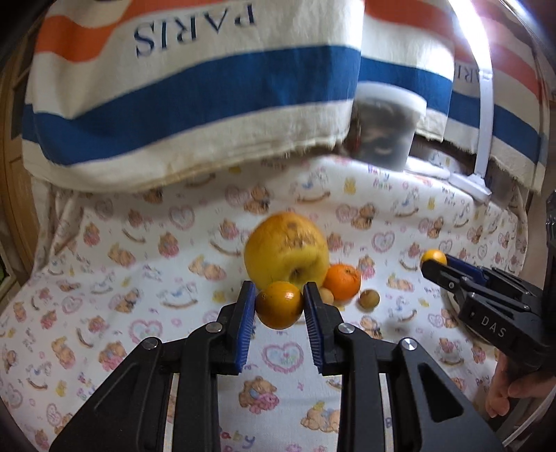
What's the distance to the teddy-bear cloth at (146,278) from the camera position? Say it as you would aloud. -> Twenty-two centimetres.
How far into the scene is the small orange citrus at (278,309), counting from the camera? Say it as you would aloud. -> Eleven centimetres.
Can you tell me which is farther away, the surface at (170,172) or the surface at (387,296)? -> The surface at (387,296).
For this image, determine the depth of the surface at (174,112). Say it as you would aloud. -> Fifteen centimetres.
How far is the teddy-bear cloth at (146,278) away from the small orange citrus at (278,309)? Say it as you would aloud. -> Nineteen centimetres.
